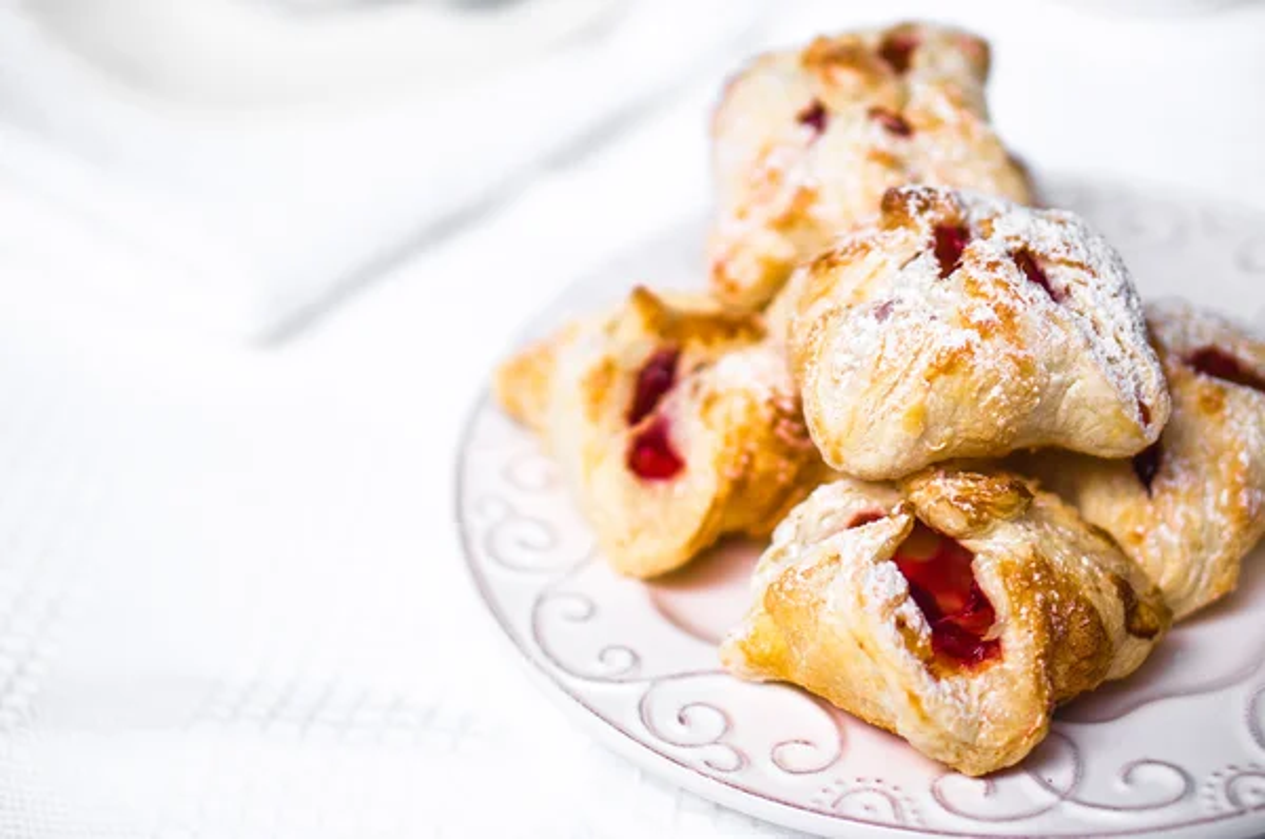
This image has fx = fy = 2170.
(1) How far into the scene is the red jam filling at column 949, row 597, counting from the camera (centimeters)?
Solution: 37.0 cm.
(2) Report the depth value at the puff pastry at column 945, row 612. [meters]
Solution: 0.366 m.
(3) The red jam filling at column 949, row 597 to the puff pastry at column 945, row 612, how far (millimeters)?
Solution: 4 mm.
